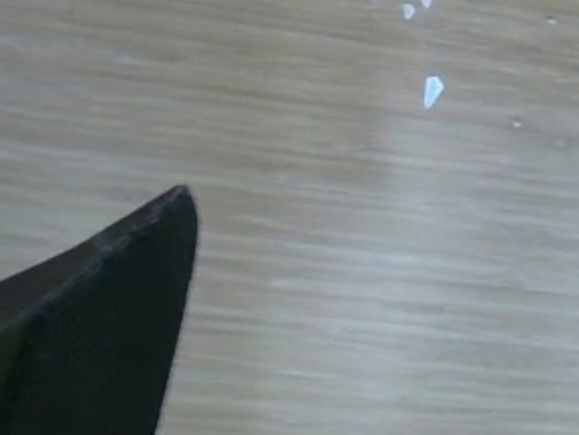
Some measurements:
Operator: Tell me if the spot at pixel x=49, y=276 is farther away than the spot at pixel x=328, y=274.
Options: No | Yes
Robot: No
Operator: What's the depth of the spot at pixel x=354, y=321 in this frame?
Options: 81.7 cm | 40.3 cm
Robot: 40.3 cm
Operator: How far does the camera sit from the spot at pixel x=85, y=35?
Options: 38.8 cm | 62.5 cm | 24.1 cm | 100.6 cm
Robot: 38.8 cm
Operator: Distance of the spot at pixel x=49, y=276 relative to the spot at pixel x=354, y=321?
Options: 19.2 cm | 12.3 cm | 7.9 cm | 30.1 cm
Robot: 30.1 cm
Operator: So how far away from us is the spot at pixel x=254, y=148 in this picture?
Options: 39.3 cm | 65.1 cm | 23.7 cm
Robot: 39.3 cm
